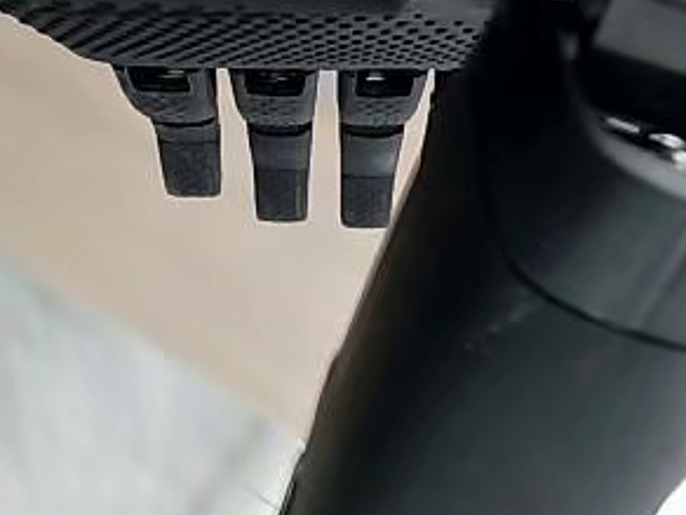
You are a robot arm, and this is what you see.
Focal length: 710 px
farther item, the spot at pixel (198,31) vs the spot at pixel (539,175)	spot at pixel (198,31)
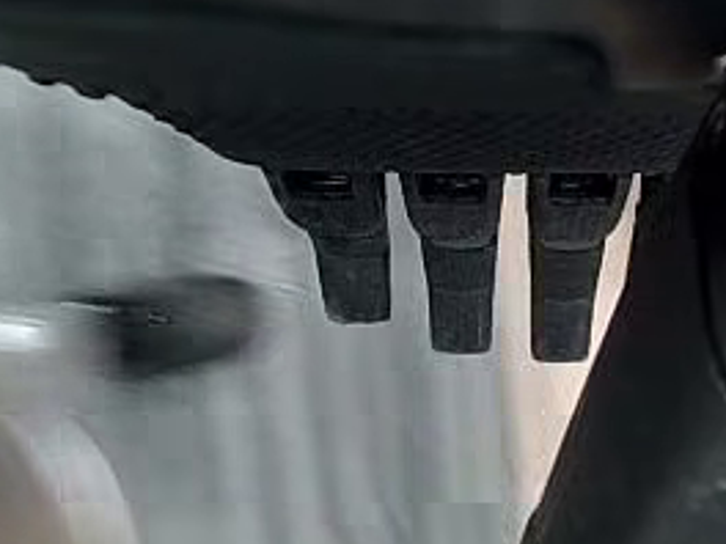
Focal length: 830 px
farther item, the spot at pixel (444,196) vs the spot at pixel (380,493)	spot at pixel (380,493)
